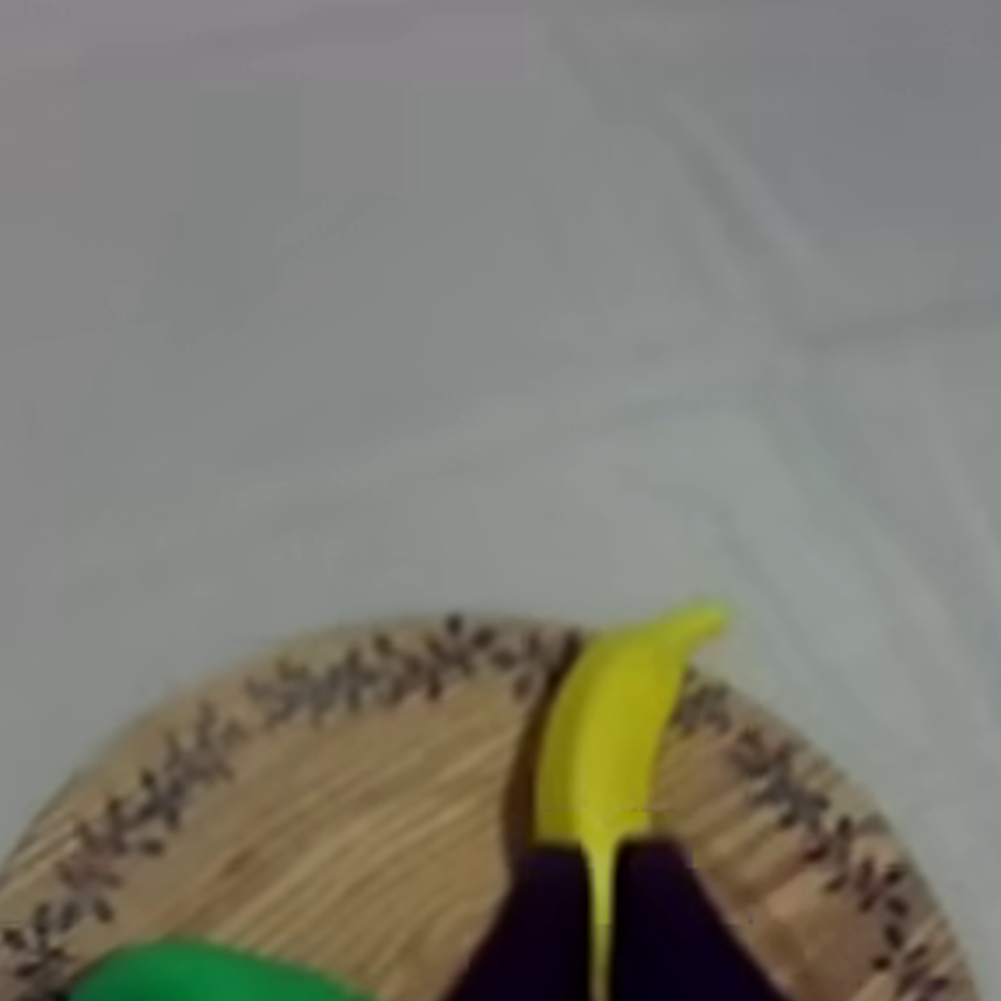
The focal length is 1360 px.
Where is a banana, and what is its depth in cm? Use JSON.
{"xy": [617, 694], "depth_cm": 40.3}
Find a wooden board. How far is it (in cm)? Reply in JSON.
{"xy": [292, 824], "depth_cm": 39.6}
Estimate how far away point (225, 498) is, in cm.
43.9
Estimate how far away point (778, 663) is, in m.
0.47
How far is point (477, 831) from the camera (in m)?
0.41
